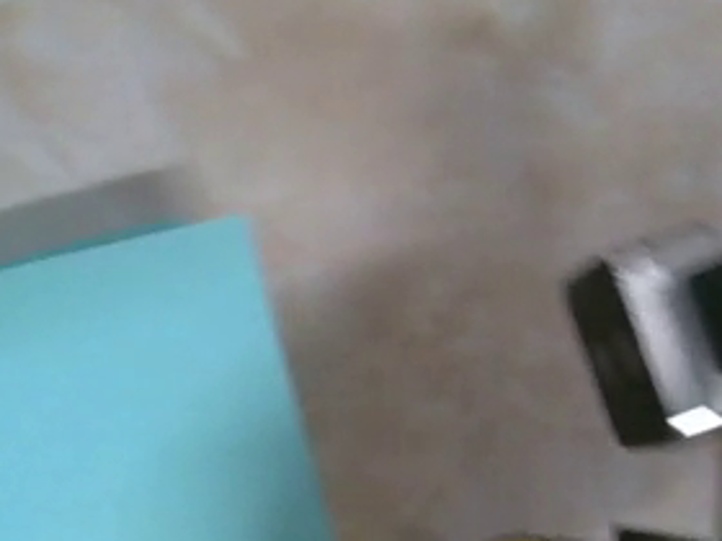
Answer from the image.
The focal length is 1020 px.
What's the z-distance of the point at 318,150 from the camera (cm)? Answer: 24.2 centimeters
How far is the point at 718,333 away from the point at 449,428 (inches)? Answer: 3.3 inches
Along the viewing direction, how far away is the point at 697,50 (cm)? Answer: 35.5 centimeters
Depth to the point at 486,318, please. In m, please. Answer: 0.272 meters
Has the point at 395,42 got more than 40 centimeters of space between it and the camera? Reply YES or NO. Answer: NO
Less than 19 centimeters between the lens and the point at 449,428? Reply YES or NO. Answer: NO
